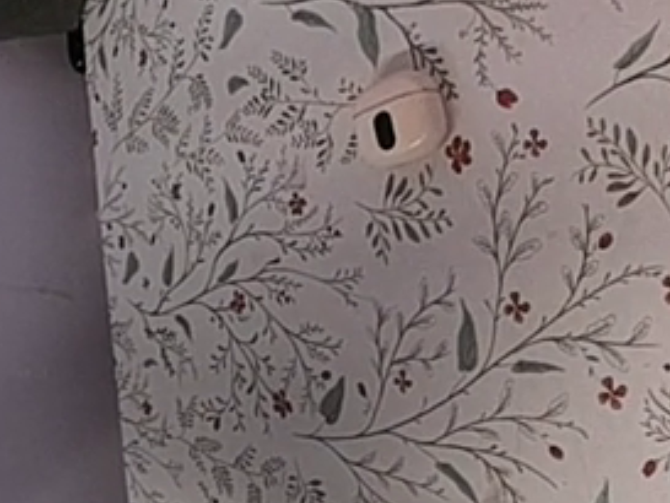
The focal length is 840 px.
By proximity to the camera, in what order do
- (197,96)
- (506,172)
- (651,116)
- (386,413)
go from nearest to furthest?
1. (651,116)
2. (506,172)
3. (386,413)
4. (197,96)

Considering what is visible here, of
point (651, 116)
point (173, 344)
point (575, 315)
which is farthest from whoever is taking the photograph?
point (173, 344)

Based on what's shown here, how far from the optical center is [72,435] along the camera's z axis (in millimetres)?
746

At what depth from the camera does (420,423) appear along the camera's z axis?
0.44 meters

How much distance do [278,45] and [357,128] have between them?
10.6 cm

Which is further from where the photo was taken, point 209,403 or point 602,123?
point 209,403

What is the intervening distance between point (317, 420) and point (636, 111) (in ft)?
0.88

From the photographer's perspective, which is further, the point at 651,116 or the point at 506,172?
the point at 506,172

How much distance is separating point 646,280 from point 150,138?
410 millimetres

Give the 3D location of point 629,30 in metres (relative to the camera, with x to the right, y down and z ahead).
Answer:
(0.126, -0.094, 0.335)

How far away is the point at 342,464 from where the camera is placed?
48.3cm

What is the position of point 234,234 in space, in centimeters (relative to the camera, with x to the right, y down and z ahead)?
(-6.7, -1.1, 55.4)

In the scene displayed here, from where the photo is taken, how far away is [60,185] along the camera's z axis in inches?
30.03

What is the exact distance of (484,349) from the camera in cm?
40.5

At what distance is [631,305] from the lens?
1.126 feet

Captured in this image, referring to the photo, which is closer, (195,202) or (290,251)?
(290,251)

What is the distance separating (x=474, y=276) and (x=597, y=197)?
3.10 inches

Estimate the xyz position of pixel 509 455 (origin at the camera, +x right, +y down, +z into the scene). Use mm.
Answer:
(86, 95, 393)

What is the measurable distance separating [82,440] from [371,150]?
0.48 m

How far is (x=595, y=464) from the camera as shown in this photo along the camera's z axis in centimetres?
35.6

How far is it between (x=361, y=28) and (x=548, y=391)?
216mm

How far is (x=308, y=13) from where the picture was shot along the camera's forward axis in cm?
48.7

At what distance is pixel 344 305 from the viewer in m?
0.48
